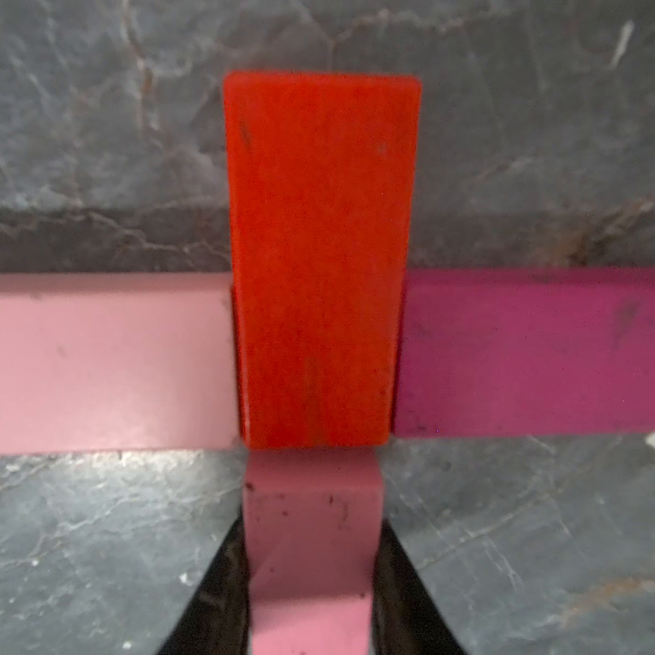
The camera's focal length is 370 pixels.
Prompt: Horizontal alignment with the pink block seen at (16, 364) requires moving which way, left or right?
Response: left

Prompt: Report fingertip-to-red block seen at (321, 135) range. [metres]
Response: about 0.088 meters

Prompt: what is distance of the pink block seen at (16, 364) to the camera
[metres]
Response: about 0.062 meters

